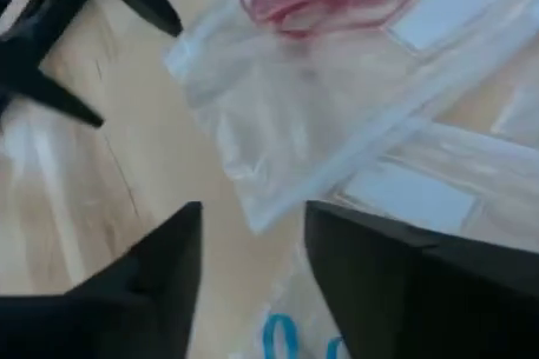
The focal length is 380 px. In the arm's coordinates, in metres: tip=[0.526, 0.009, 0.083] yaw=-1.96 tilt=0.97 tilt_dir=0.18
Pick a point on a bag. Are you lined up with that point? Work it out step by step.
Bag: pixel (300, 94)
Spot straight below the gripper: (355, 250)
Gap right in the picture ≈ -0.017 m
Gap up in the picture ≈ 0.085 m
Picture right, in the arm's axes = (cos(yaw), sin(yaw)) = (cos(-1.96), sin(-1.96)) = (-0.379, -0.925)
Picture up, in the arm's axes = (-sin(yaw), cos(yaw)) = (0.925, -0.379)
Move = gap right × picture right + gap up × picture up = -0.017 × (-0.379, -0.925) + 0.085 × (0.925, -0.379) = (0.085, -0.016) m
New position = tip + move = (0.526, 0.009) + (0.085, -0.016) = (0.611, -0.007) m
Distance to move = √(0.085² + (-0.016)²) = 0.086 m
Lined up (within 0.02 m)? 0.086 ≥ 0.02, so no
